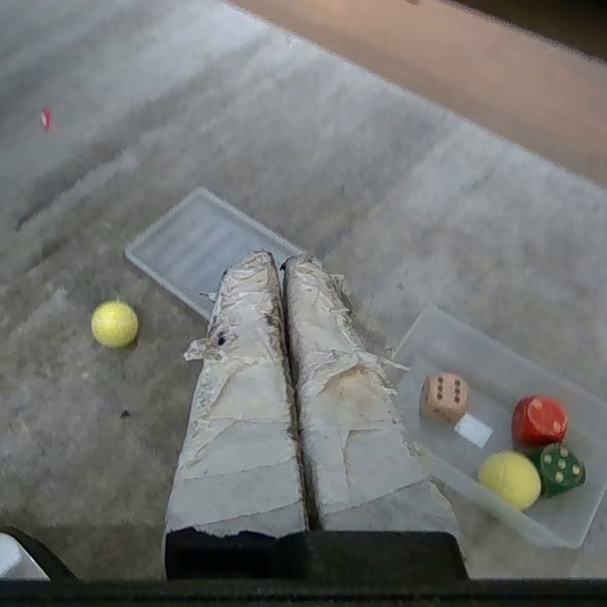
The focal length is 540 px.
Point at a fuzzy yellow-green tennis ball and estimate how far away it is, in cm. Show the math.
Position in the image: (509, 477)
Edge pixels: (499, 495), (526, 457)
Size in pixels = √((526 - 499)² + (495 - 457)²) = 47 px
True size ≈ 5.5 cm
Distance from the camera = focal length · true size / size in pixels = 540 · 5.5 / 47 = 63.2 cm
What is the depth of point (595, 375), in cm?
71.0
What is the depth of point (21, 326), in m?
0.83
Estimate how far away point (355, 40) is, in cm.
113.2
